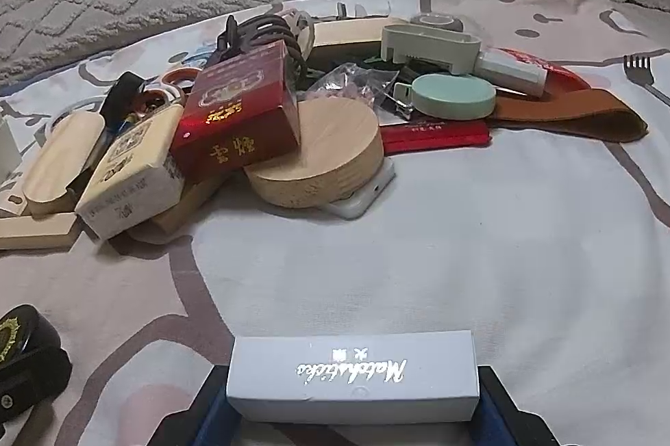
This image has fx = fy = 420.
1. Which way should the mint-green compact seen at (443,96) slide to get farther from the centre of the photo, right or left?
a: left
b: right
b
2. In the camera's view, should the gripper head left or right to get from the round wooden disc seen at (340,154) to the mint-green compact seen at (443,96)?
a: left
b: right
b
3. If the round wooden disc seen at (340,154) and the brown strap seen at (595,114) swapped places, which one would move rightward in the picture, the brown strap seen at (595,114) or the round wooden disc seen at (340,154)?
a: the round wooden disc
b: the brown strap
a
